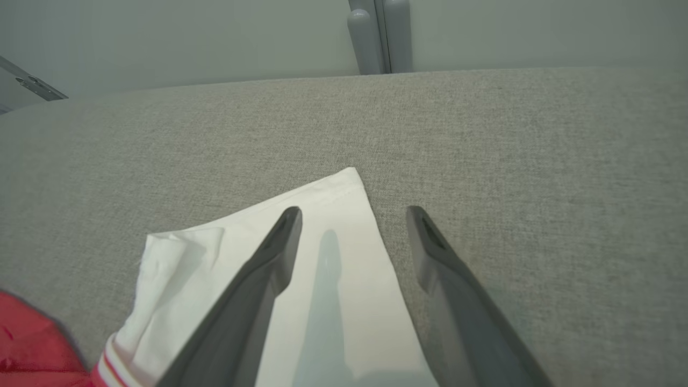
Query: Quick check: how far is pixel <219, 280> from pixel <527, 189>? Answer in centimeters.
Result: It comes to 15.8 cm.
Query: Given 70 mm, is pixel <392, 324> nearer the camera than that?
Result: No.
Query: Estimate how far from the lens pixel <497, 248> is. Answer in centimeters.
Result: 11.6 cm.
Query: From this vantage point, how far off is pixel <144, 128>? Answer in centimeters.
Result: About 22.1 cm.
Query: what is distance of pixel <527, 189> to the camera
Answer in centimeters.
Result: Approximately 12.5 cm.
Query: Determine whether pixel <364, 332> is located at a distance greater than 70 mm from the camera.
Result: Yes.
